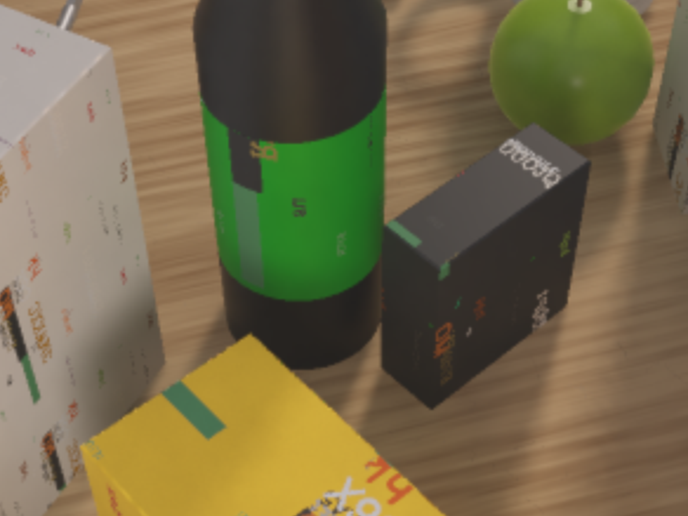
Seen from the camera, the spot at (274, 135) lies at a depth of forty-five centimetres.
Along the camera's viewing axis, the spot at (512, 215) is forty-eight centimetres out.
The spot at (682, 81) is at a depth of fifty-eight centimetres.
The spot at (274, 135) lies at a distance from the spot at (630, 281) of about eighteen centimetres.
